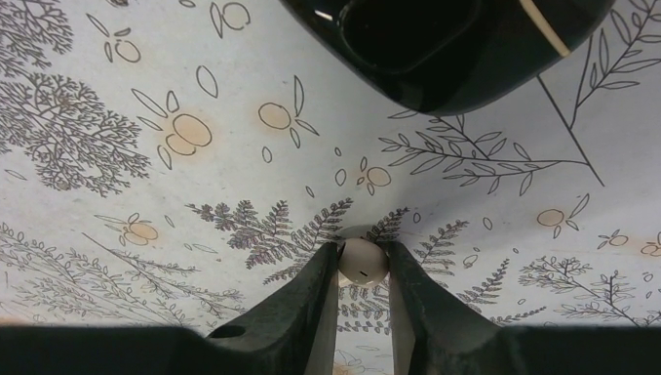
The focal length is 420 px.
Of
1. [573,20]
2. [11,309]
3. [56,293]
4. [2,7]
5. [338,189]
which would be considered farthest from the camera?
[11,309]

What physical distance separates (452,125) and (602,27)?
0.123ft

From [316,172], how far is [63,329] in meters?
0.091

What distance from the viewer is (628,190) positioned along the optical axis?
113mm

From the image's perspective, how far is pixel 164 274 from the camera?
182 millimetres

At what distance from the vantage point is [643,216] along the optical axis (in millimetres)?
120

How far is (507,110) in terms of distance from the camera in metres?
0.098

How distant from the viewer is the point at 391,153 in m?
0.113

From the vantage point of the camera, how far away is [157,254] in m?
0.169

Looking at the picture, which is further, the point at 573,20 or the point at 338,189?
the point at 338,189

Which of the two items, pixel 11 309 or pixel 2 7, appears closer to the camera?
pixel 2 7

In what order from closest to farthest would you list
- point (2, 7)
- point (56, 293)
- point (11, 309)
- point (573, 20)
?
1. point (573, 20)
2. point (2, 7)
3. point (56, 293)
4. point (11, 309)

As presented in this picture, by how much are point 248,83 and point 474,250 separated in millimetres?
93

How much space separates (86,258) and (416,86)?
0.534ft

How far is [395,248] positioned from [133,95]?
0.082 m

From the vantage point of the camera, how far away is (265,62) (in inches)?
3.82

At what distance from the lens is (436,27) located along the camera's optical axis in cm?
6.1

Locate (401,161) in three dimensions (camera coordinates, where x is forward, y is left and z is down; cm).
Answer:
(11.5, -2.0, -0.7)

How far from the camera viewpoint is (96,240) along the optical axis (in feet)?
0.546

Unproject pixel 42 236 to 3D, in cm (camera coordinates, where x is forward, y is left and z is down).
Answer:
(16.9, 11.0, 1.9)

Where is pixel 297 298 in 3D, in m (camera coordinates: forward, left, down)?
(0.091, 0.007, 0.024)

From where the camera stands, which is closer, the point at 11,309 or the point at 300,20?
the point at 300,20

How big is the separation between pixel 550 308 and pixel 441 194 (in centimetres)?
8.9
